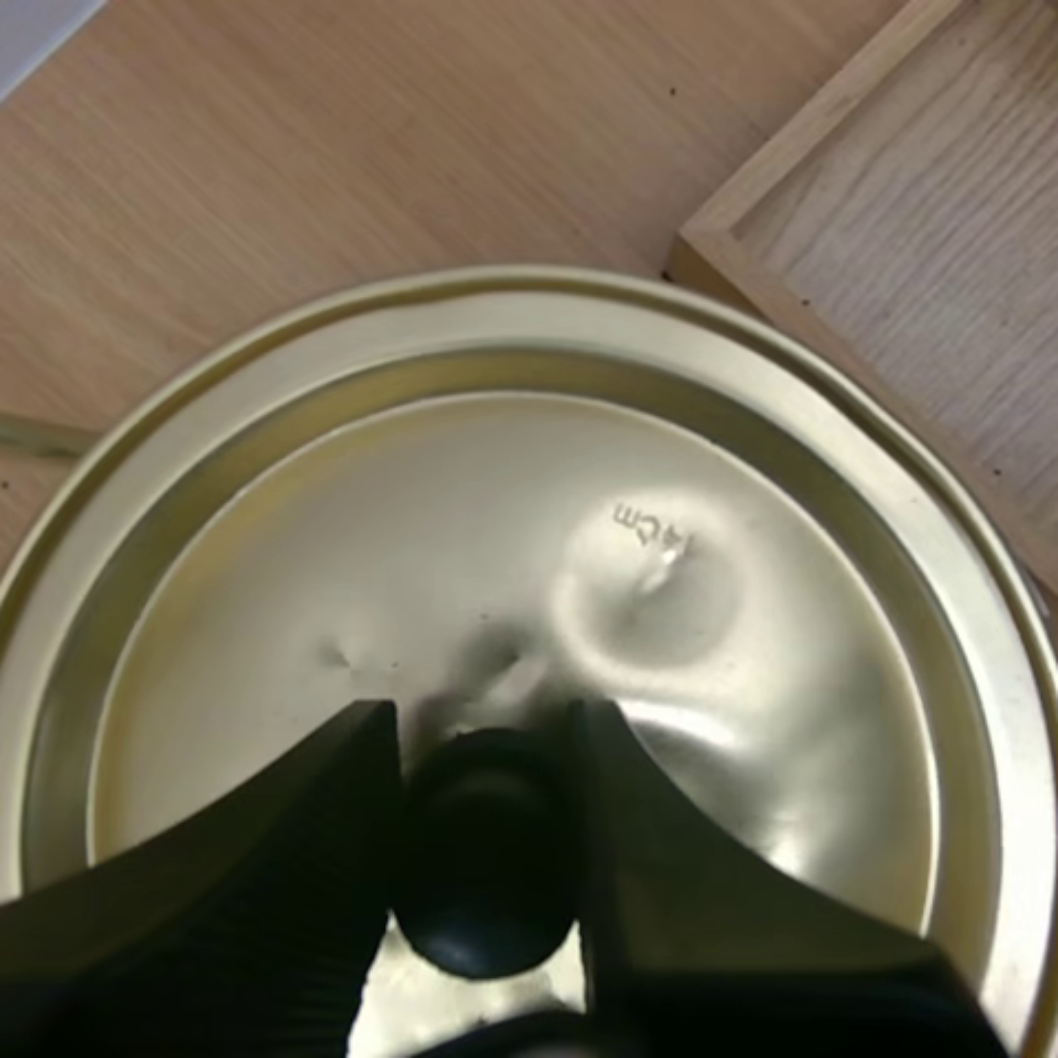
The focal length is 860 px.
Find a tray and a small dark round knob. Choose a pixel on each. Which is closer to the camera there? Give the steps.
Tray: pixel (1015, 203), depth ≈ 20.3 cm
Small dark round knob: pixel (490, 871), depth ≈ 11.0 cm
Compare the depths: 11.0 < 20.3
Closer: small dark round knob
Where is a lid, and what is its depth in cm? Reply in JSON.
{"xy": [486, 497], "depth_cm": 13.4}
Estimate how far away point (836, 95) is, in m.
0.19
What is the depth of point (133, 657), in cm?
13.4
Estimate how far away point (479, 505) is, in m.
0.13
